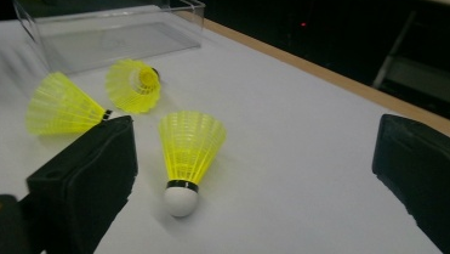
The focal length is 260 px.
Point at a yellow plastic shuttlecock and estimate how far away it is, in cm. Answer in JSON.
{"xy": [192, 133], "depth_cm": 22.3}
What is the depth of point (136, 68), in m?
0.30
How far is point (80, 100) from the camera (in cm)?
25.1
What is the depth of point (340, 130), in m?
0.35
